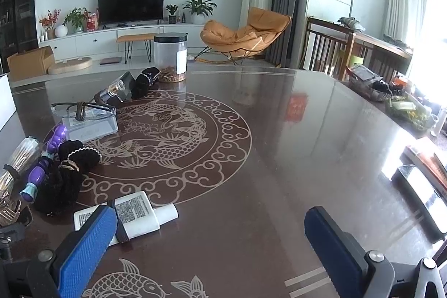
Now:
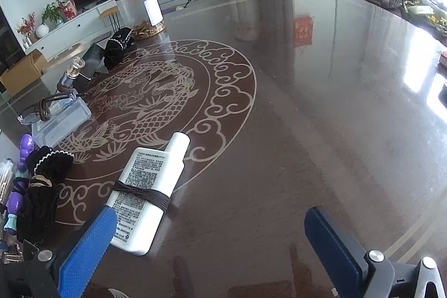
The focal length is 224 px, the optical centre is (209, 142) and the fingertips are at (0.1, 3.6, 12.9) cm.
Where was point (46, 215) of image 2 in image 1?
[73, 193]
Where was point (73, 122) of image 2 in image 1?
[101, 131]
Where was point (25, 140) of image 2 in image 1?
[60, 129]
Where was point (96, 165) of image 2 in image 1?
[119, 169]
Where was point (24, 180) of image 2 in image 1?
[49, 160]
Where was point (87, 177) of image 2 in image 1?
[110, 176]
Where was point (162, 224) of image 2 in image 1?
[172, 220]
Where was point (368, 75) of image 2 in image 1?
[336, 155]
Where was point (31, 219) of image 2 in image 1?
[59, 192]
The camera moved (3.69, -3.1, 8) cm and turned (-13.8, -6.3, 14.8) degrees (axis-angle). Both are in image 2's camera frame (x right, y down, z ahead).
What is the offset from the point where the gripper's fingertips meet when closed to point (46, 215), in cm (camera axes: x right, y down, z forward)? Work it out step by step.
Same point in image 1: (73, 193)
Lens distortion: too large to triangulate
Depth ≈ 16.0 cm
Right of the camera ≈ -15.3 cm
Down from the camera ≈ 6.8 cm
Offset = (right, down, depth) - fingertips = (-15.3, 6.8, 16.0) - (0.1, 3.6, 12.9) = (-15.4, 3.2, 3.1) cm
Between the fingers? no
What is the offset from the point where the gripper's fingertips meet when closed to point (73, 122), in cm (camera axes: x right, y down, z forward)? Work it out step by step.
Same point in image 1: (101, 131)
Lens distortion: too large to triangulate
Depth ≈ 26.0 cm
Right of the camera ≈ -18.3 cm
Down from the camera ≈ -2.7 cm
Offset = (right, down, depth) - fingertips = (-18.3, -2.7, 26.0) - (0.1, 3.6, 12.9) = (-18.4, -6.3, 13.1) cm
Between the fingers? no
